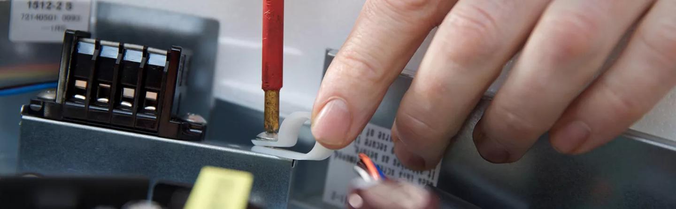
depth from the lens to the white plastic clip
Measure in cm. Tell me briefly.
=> 22 centimeters from the camera.
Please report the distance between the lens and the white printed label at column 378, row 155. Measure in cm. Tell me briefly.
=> I'd estimate 25 centimeters.
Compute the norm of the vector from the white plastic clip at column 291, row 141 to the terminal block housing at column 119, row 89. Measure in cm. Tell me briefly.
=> Just about 6 centimeters.
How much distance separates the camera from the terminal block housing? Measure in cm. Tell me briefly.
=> I'd say 23 centimeters.
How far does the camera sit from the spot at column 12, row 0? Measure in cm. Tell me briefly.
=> 25 centimeters from the camera.
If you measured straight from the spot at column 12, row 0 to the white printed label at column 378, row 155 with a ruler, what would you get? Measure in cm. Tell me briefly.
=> That's roughly 15 centimeters.
